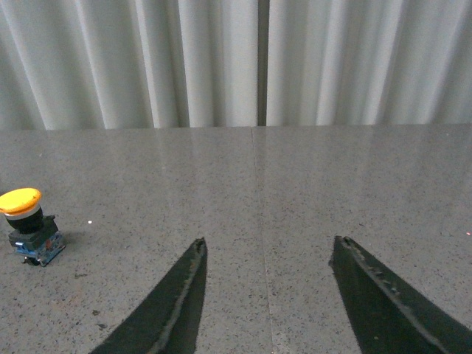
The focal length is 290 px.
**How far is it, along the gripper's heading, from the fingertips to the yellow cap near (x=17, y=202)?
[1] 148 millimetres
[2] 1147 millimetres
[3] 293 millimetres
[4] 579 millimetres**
1

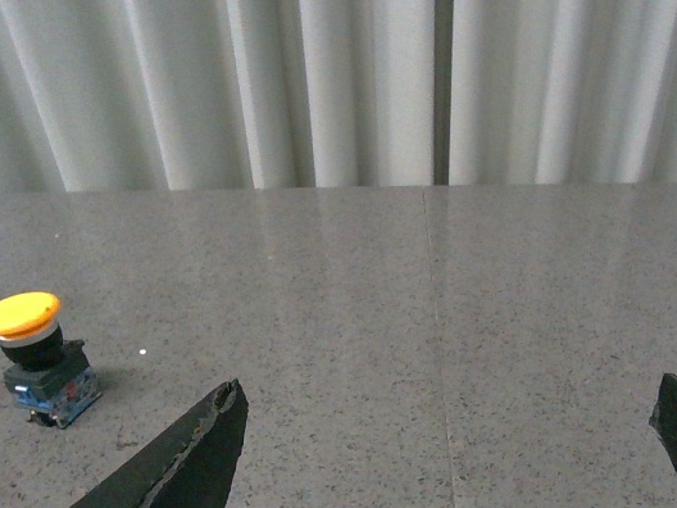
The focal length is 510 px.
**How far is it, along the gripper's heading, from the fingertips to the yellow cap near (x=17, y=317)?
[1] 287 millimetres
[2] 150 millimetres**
2

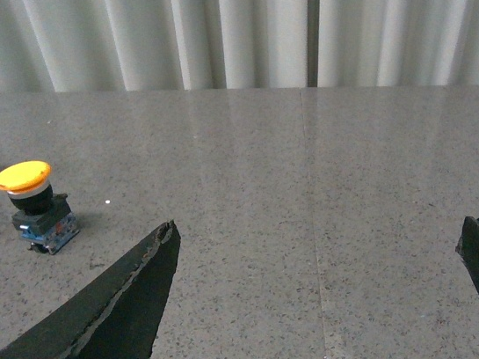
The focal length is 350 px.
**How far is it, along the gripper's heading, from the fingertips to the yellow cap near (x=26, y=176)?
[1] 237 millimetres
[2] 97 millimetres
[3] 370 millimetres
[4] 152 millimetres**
4

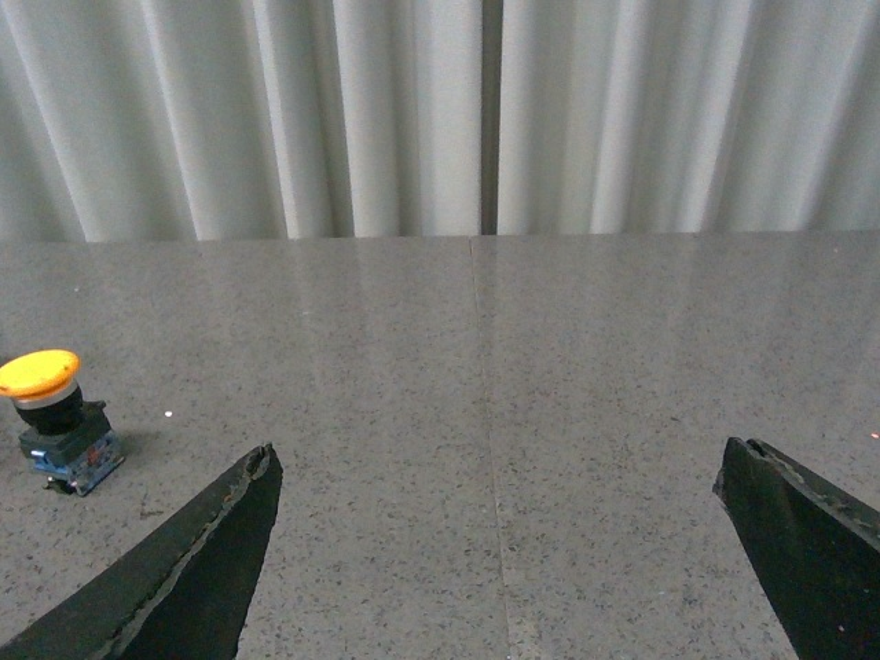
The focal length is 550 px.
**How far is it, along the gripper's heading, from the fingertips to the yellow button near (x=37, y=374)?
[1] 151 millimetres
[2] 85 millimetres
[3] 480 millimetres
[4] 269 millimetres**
1

